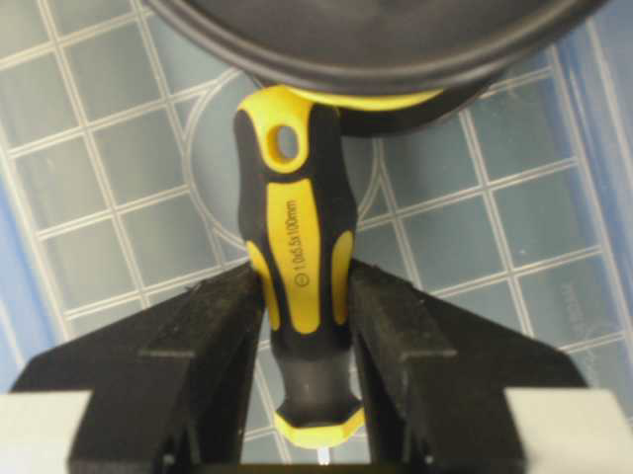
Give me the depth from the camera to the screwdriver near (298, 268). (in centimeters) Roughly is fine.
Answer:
13 centimetres.
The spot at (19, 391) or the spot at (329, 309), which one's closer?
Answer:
The spot at (19, 391).
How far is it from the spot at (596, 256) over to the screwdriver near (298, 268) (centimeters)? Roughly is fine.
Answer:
9 centimetres.
